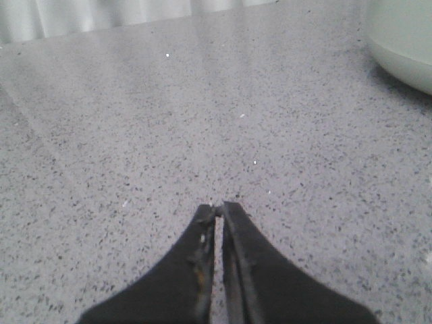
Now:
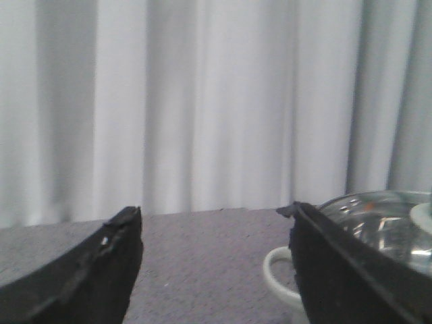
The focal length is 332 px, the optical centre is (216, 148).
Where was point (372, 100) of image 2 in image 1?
out of view
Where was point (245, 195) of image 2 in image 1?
out of view
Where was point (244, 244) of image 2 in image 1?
[305, 16]
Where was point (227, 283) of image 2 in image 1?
[286, 37]
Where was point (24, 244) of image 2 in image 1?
[81, 40]
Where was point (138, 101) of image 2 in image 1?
out of view
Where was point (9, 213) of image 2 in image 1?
[62, 20]
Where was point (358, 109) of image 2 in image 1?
out of view
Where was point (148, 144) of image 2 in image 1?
out of view
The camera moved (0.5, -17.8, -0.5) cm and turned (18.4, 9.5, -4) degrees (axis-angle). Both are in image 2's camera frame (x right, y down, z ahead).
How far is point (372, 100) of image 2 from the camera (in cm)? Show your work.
In image 1: out of view, so can't triangulate
Depth ≈ 65.7 cm
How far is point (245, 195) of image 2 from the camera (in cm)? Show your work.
In image 1: out of view, so can't triangulate
Depth ≈ 65.9 cm
